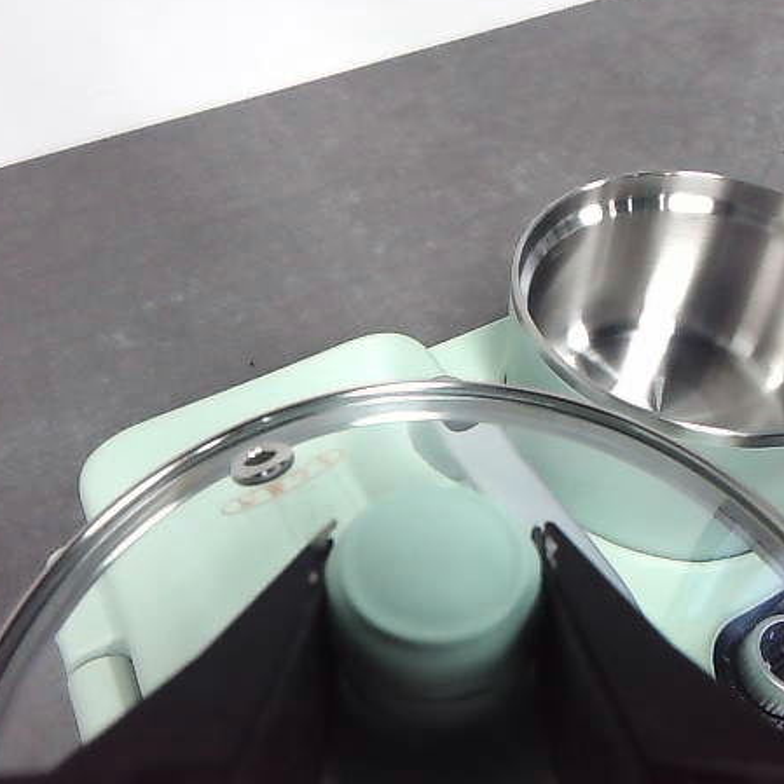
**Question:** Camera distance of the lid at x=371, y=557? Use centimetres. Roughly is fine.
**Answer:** Approximately 11 cm.

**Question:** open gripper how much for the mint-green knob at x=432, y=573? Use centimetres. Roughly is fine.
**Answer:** I'd say 3 cm.

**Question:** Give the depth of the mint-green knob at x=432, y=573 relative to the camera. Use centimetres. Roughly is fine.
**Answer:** 10 cm from the camera.

